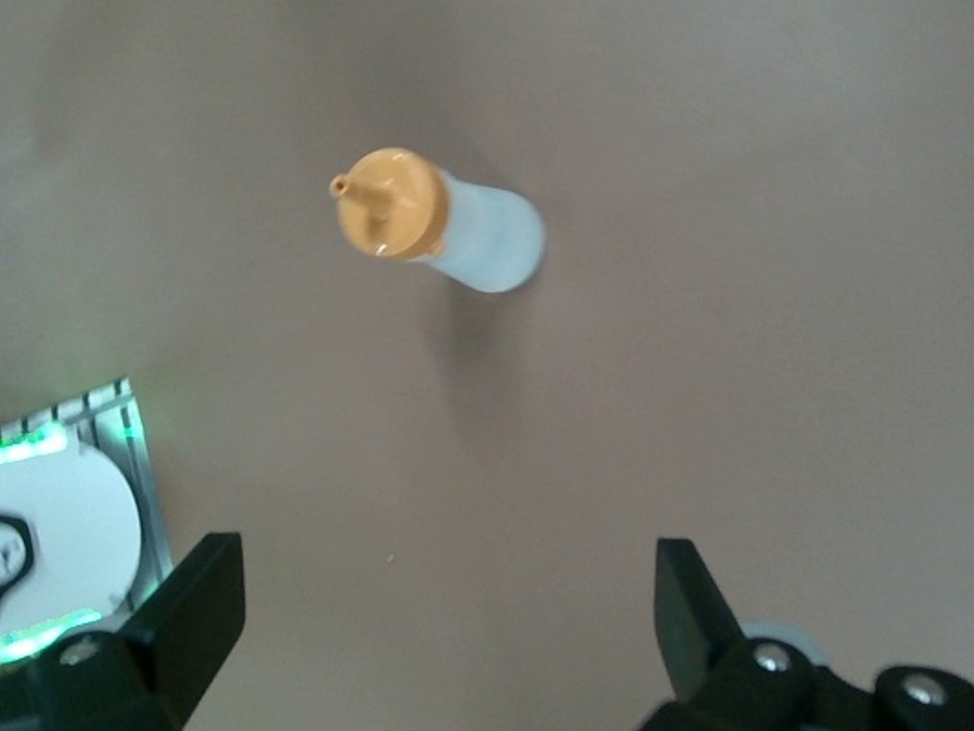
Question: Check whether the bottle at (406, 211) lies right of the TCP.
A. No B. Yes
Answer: A. No

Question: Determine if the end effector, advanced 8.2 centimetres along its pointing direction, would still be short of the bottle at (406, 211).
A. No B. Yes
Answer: B. Yes

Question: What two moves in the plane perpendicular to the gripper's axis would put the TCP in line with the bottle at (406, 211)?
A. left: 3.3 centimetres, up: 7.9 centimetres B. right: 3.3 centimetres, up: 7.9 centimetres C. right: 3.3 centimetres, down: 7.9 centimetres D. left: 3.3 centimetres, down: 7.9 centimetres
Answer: A. left: 3.3 centimetres, up: 7.9 centimetres

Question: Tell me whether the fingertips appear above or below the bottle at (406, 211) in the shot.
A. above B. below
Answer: B. below

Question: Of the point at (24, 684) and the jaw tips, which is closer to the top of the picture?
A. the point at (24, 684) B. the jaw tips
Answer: B. the jaw tips

